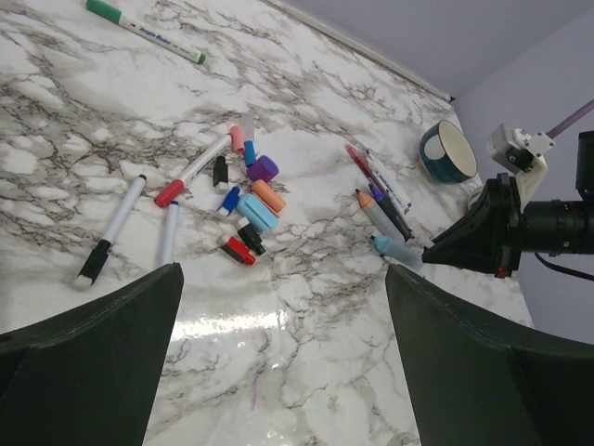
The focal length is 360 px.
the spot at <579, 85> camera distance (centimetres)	72.1
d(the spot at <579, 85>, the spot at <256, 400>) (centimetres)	84.3
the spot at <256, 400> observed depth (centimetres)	31.7
